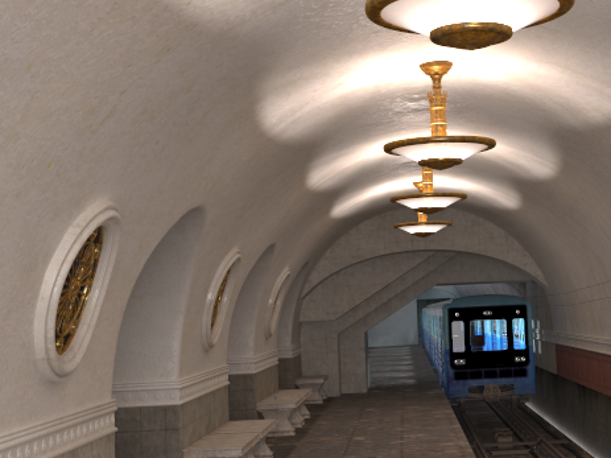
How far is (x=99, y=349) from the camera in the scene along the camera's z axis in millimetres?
9055

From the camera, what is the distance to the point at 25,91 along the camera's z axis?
571 cm

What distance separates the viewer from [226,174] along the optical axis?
10863 mm

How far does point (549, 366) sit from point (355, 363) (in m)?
4.44

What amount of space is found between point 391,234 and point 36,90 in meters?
19.2

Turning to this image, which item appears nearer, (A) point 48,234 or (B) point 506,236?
(A) point 48,234

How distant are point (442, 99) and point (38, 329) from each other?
14.8 feet

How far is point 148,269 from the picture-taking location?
12033 mm

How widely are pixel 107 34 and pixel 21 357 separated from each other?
224 centimetres

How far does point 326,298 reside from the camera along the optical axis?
2562 cm

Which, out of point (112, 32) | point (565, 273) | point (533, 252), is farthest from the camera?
point (533, 252)

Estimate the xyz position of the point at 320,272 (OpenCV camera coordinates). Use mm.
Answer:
(319, 913, 24778)

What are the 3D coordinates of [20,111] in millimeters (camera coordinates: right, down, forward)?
(-1360, -568, 5804)

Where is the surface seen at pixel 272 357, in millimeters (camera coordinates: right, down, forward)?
(-557, 2230, 20701)

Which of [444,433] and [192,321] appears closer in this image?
[192,321]

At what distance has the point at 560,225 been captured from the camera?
721 inches

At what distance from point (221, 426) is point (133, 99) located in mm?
8177

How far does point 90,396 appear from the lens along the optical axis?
8889 millimetres

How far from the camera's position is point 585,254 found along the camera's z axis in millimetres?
18049

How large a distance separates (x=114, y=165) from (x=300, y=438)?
34.7 feet

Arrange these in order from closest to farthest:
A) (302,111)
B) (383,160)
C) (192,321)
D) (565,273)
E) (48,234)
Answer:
1. (48,234)
2. (302,111)
3. (192,321)
4. (383,160)
5. (565,273)

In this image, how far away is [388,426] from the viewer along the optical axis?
61.1 feet

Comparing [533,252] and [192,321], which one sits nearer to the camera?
[192,321]
